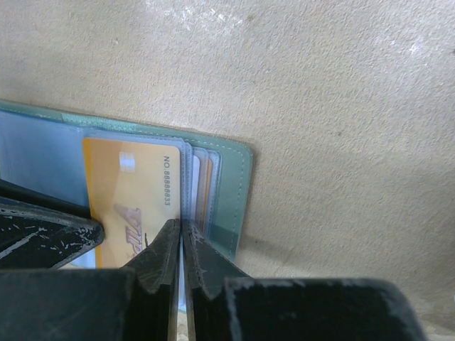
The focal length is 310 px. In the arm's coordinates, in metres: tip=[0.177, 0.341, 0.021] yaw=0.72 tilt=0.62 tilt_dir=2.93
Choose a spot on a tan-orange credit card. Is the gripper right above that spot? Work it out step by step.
Tan-orange credit card: at (133, 168)
Spot straight below the gripper: (192, 218)
Gap right in the picture ~ -0.029 m
Gap up in the picture ~ 0.026 m
Picture right, in the arm's axes = (cos(yaw), sin(yaw)) = (cos(0.72), sin(0.72)) = (0.752, 0.659)
Picture up, in the arm's axes = (-sin(yaw), cos(yaw)) = (-0.659, 0.752)
Move = gap right * picture right + gap up * picture up = -0.029 * (0.752, 0.659) + 0.026 * (-0.659, 0.752) = (-0.039, 0.000) m
New position = tip + move = (0.177, 0.341) + (-0.039, 0.000) = (0.138, 0.341) m
Distance to move = sqrt((-0.039)**2 + 0.000**2) = 0.039 m
Lined up (within 0.02 m)? 0.039 >= 0.02, so no
